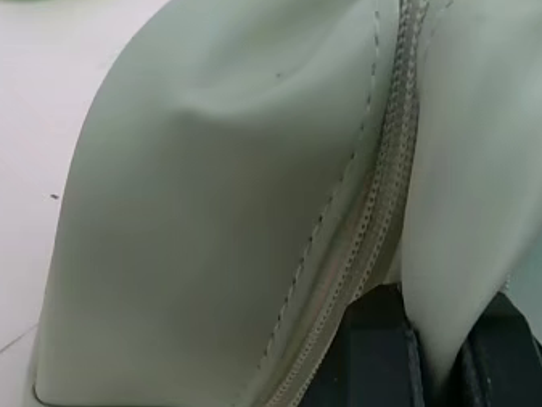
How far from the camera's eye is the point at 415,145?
0.297 feet

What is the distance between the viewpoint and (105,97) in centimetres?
11.5

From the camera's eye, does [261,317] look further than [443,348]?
Yes

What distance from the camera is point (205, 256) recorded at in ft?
0.358

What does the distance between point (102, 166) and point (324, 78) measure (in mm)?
41

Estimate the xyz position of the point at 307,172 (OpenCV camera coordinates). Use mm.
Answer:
(6, -5, 99)

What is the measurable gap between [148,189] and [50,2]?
0.479 metres

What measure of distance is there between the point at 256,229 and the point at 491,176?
0.043 metres

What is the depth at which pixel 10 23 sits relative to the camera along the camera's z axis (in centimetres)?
50.3

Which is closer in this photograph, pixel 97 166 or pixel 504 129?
pixel 504 129

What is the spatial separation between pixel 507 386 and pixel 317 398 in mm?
20

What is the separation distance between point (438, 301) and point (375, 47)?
41 millimetres

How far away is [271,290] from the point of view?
107 millimetres

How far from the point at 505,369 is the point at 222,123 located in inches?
2.29

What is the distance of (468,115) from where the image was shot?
80 mm

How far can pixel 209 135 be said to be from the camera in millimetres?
103

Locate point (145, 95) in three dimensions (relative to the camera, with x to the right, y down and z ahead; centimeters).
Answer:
(-2.0, -1.7, 11.0)

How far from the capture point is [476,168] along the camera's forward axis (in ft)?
0.249

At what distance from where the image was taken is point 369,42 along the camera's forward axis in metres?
0.096

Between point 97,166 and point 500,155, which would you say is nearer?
point 500,155

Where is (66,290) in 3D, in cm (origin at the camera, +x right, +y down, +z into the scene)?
(-3.7, 1.6, 12.1)
